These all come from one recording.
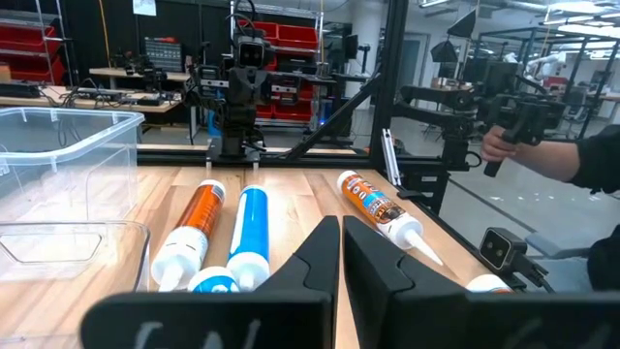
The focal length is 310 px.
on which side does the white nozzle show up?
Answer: right
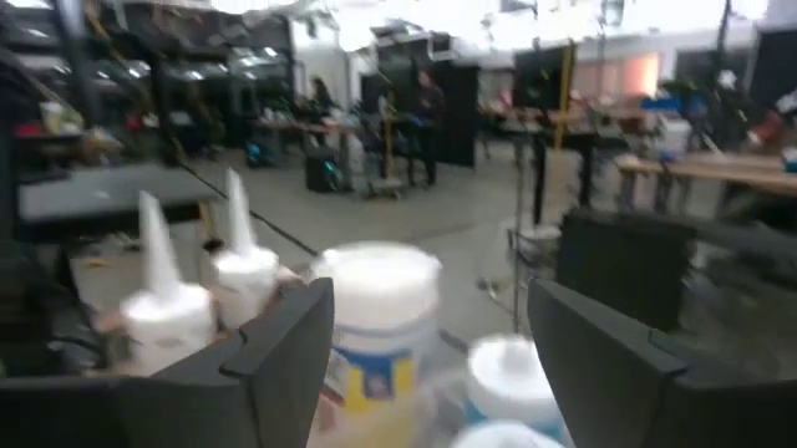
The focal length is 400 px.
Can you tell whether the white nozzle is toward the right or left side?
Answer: left
